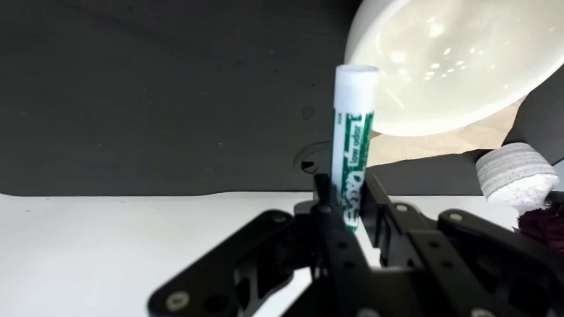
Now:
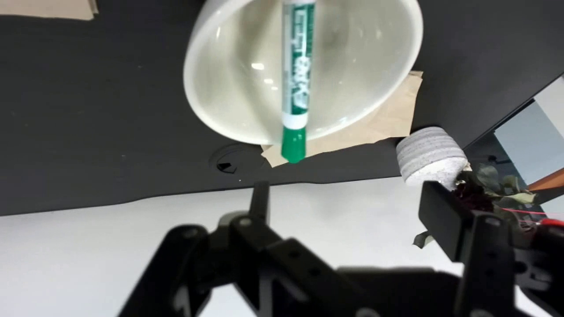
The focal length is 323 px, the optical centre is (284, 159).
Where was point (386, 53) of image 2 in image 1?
[537, 45]
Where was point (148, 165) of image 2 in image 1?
[240, 157]
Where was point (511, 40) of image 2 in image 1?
out of view
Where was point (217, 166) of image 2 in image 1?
[300, 164]
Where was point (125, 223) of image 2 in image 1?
[198, 215]
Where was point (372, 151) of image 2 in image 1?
[450, 165]
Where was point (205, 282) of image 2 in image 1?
on the gripper
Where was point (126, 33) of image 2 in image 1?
[276, 16]
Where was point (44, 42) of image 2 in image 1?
[204, 19]
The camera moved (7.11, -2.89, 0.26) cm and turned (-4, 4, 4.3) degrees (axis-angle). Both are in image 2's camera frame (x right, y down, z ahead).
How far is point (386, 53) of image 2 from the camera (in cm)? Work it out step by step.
Same point in image 1: (537, 45)
Lens distortion: small
Corrected for the turn = (537, 45) rotated by (4, -4, -4.3) degrees = (499, 8)
Disparity in x = 499 - 386 = 113 px
Pixels from centre = 499 - 284 = 215 px
Depth = (focal length × move right - pixels from centre × move ahead) / disparity = (323 × 7.11 - 215 × 0.26) / 113 = (2296.53 - 55.9) / 113 = 2240.63 / 113 = 19.8 cm
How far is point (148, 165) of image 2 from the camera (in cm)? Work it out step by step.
Same point in image 1: (240, 157)
Lens distortion: small
Corrected for the turn = (240, 157) rotated by (4, -4, -4.3) degrees = (216, 138)
Disparity in x = 216 - 148 = 68 px
Pixels from centre = 216 - 284 = -68 px
Depth = (focal length × move right - pixels from centre × move ahead) / disparity = (323 × 7.11 - (-68) × 0.26) / 68 = (2296.53 - (-17.68)) / 68 = 2314.21 / 68 = 34.0 cm
